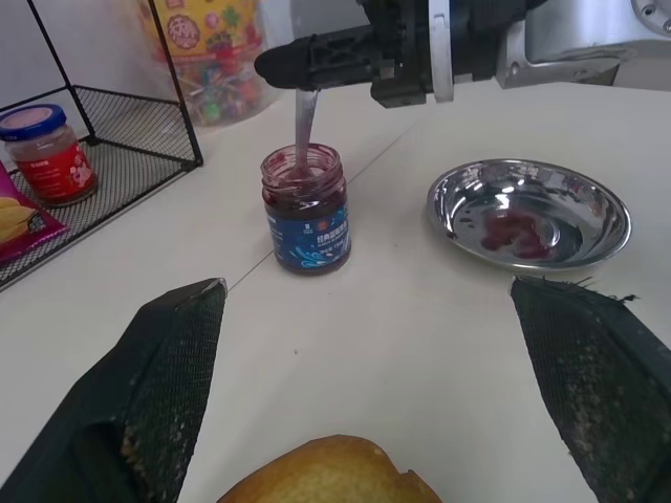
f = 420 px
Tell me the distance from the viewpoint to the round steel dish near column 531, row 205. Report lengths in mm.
329

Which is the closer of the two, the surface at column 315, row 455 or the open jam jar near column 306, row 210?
surface at column 315, row 455

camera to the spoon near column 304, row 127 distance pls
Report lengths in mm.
270

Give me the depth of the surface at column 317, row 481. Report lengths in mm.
174

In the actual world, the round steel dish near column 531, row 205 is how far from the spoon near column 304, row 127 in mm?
192

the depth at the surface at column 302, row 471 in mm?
178

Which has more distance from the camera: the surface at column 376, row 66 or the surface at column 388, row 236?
surface at column 388, row 236

